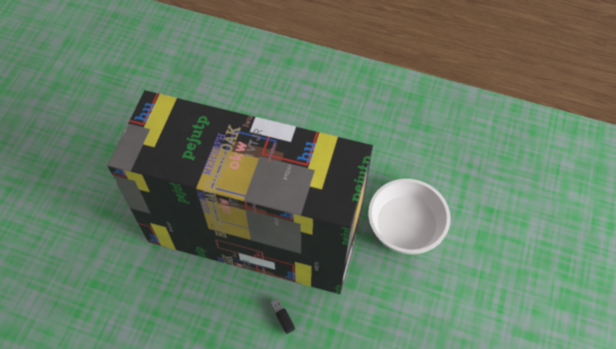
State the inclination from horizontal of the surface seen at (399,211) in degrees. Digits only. 0
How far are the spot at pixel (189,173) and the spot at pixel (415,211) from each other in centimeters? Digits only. 26.5
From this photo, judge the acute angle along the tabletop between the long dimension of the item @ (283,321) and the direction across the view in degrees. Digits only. 62
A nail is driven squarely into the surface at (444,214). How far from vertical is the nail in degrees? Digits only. 70
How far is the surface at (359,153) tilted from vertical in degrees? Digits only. 90
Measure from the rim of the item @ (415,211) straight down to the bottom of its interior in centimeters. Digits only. 1.9
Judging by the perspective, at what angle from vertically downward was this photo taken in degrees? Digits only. 29
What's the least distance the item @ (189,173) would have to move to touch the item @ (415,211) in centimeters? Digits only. 0.8
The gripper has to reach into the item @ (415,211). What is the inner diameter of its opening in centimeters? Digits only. 7.6
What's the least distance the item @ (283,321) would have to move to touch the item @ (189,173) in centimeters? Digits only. 2.3
